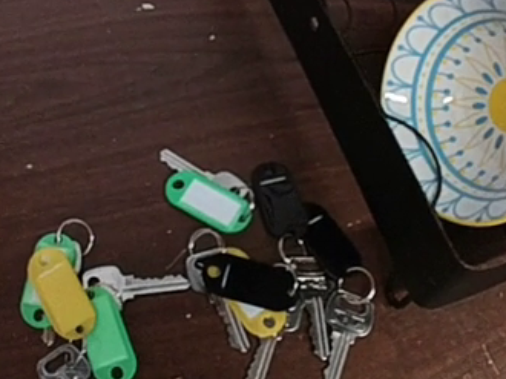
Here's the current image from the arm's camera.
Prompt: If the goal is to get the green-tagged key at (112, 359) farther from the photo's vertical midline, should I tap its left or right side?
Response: Right.

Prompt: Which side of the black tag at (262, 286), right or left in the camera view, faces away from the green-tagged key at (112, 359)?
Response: Right.

